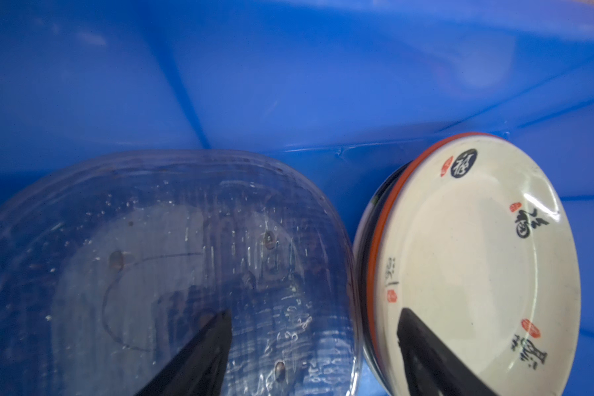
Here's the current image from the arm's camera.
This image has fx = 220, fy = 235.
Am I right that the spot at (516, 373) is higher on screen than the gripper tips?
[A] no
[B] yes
A
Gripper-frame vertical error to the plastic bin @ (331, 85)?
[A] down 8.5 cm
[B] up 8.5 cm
B
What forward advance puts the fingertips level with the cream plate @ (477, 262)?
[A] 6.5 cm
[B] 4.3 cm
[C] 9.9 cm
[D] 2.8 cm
B
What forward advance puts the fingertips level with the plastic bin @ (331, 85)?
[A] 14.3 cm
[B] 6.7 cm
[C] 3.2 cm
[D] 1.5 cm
D
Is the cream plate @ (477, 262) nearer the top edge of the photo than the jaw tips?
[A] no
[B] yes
B
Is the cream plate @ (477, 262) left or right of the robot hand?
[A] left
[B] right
B
